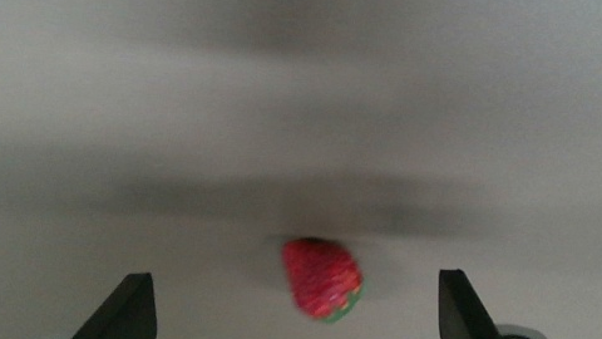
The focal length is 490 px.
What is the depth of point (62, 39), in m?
0.20
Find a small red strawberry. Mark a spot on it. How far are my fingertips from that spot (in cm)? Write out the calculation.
Where the fingertips would meet: pixel (298, 293), depth ≈ 16.4 cm
Small red strawberry: pixel (325, 280), depth ≈ 21.2 cm
Forward = object depth - fingertip depth = 21.2 - 16.4 = 4.8 cm
Right of the fingertips ≈ 0.9 cm
Down from the fingertips ≈ 1.2 cm
Distance = sqrt(forward^2 + right^2 + down^2) = sqrt(4.8^2 + 0.9^2 + 1.2^2) = 5.0 cm
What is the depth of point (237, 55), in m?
0.20
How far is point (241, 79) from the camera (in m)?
0.20
